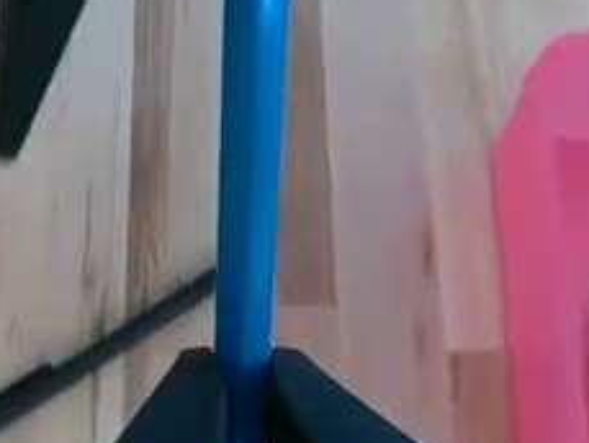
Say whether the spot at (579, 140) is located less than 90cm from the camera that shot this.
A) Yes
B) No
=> A
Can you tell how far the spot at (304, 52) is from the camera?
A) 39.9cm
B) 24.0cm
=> A
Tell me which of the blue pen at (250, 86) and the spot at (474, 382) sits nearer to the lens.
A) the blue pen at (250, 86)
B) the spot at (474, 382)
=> A
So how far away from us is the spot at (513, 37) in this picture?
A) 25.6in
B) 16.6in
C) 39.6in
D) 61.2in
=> B
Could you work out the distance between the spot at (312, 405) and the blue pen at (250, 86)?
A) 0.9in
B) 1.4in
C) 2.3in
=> B
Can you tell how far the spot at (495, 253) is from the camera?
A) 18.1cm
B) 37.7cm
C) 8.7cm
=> B
